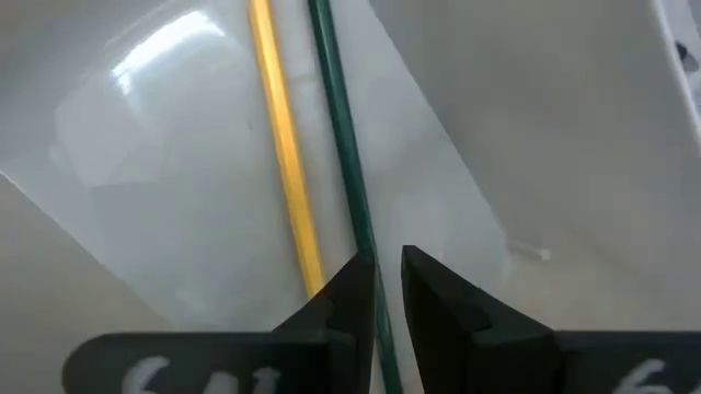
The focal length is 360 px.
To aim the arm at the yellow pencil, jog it 3.0 centimeters left and 0.6 centimeters up.
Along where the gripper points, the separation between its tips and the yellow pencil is 1.7 centimeters.
